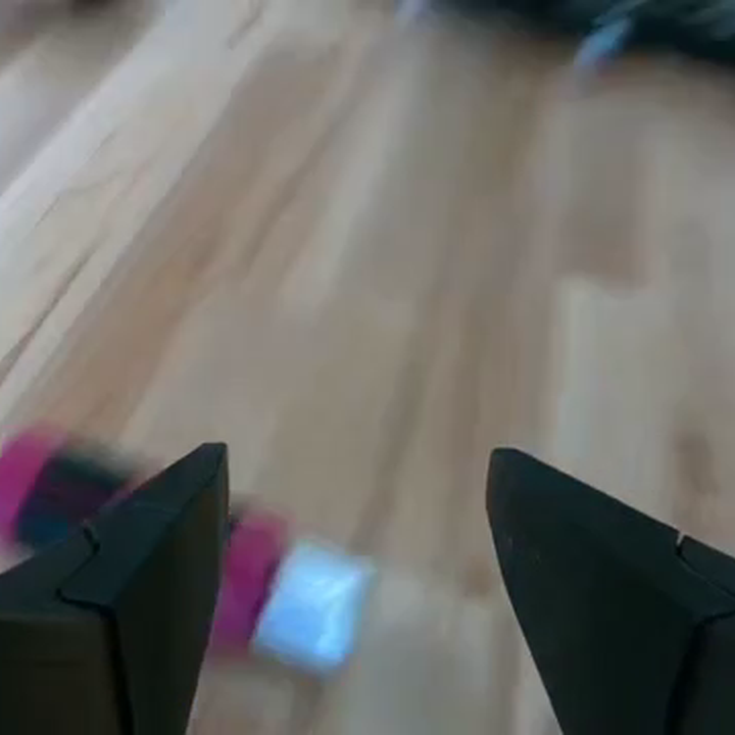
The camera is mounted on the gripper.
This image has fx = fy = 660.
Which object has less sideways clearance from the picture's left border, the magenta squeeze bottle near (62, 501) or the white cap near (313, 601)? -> the magenta squeeze bottle
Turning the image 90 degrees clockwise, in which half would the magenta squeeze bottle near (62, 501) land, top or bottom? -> top
